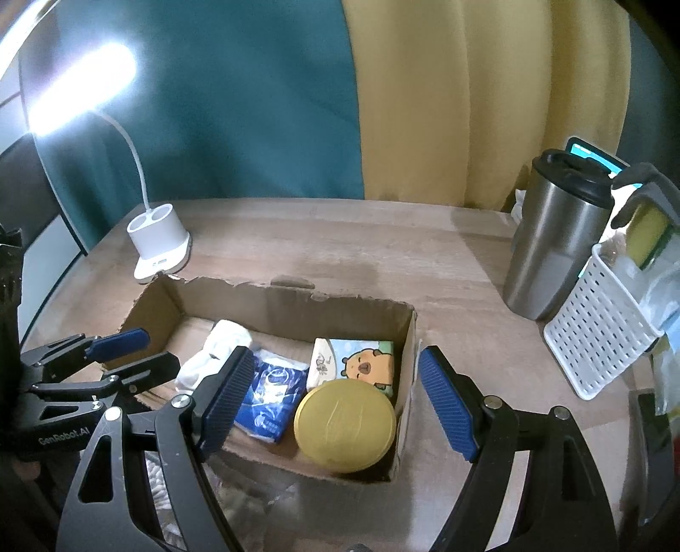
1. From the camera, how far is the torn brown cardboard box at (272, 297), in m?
about 0.206 metres
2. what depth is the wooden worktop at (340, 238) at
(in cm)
about 35.3 centimetres
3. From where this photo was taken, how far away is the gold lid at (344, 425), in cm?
about 12.7 centimetres
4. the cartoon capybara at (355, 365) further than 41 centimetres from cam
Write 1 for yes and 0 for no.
0
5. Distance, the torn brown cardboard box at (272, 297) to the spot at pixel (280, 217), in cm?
about 23.4 centimetres
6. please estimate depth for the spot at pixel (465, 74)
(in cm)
about 21.3 centimetres
